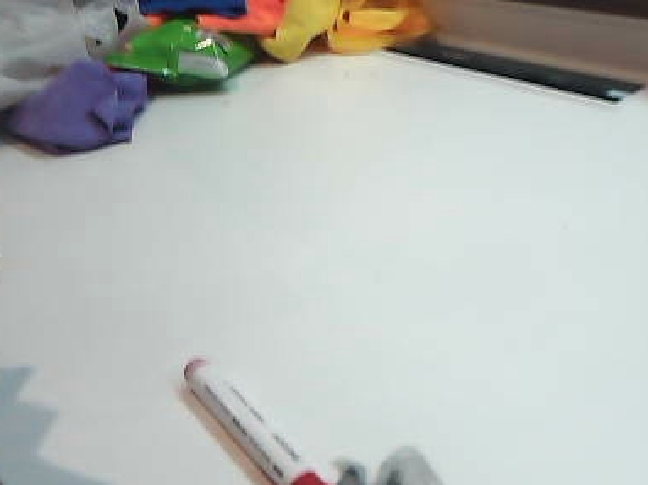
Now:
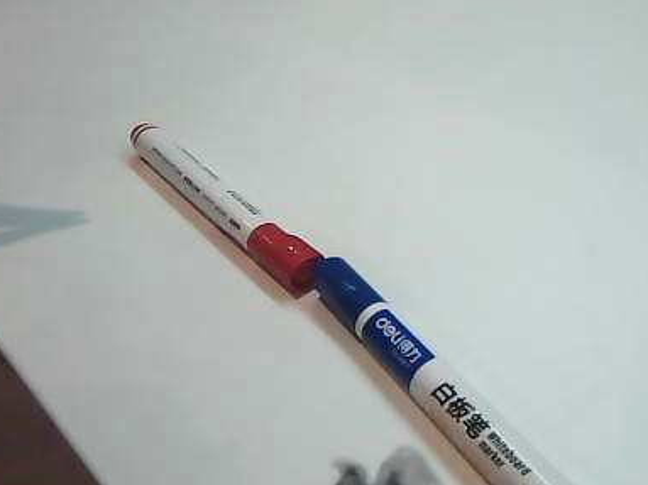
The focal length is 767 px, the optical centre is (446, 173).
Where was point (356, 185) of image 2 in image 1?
[387, 430]
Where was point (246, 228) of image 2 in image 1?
[288, 477]
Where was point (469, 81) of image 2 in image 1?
[489, 322]
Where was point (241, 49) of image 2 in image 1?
[283, 278]
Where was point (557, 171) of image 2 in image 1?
[570, 423]
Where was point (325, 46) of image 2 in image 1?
[359, 278]
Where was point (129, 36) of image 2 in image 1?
[182, 260]
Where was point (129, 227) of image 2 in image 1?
[180, 468]
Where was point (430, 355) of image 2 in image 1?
out of view
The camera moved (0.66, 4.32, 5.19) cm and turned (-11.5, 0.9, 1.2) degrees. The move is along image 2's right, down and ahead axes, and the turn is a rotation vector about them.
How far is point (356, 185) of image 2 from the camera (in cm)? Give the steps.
Match in image 1: (387, 430)
Lens distortion: small
Without the rotation = (387, 430) rotated by (11.5, -0.9, -1.2) degrees = (381, 269)
Disparity in y = 269 − 185 = 84 px
Pixels from centre = 269 − 173 = 96 px
Depth = (focal length × move down − pixels from centre × move ahead) ÷ disparity = (767 × 4.32 − 96 × 5.19) ÷ 84 = (3313.44 − 498.24) ÷ 84 = 2815.2 ÷ 84 = 33.5 cm
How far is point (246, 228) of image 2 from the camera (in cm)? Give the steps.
Match in image 1: (288, 477)
Lens distortion: small
Without the rotation = (288, 477) rotated by (11.5, -0.9, -1.2) degrees = (289, 314)
Disparity in y = 314 − 228 = 86 px
Pixels from centre = 314 − 173 = 141 px
Depth = (focal length × move down − pixels from centre × move ahead) ÷ disparity = (767 × 4.32 − 141 × 5.19) ÷ 86 = (3313.44 − 731.79) ÷ 86 = 2581.65 ÷ 86 = 30.0 cm
